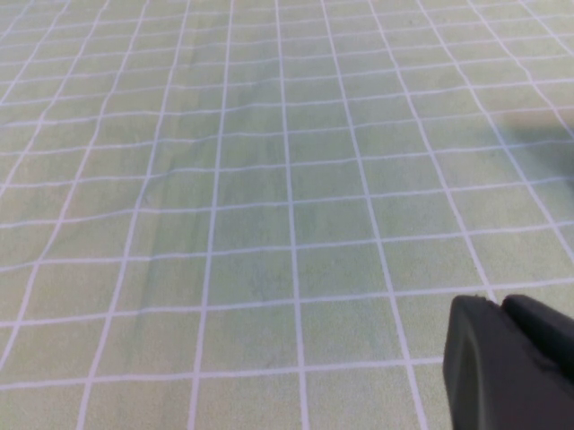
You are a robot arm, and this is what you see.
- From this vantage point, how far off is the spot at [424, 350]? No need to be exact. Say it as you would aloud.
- twenty-six centimetres
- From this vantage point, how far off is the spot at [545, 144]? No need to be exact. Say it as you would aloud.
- thirty-seven centimetres
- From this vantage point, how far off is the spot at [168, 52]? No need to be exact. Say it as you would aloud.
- fifty-three centimetres
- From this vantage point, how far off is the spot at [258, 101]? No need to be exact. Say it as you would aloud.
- forty-five centimetres
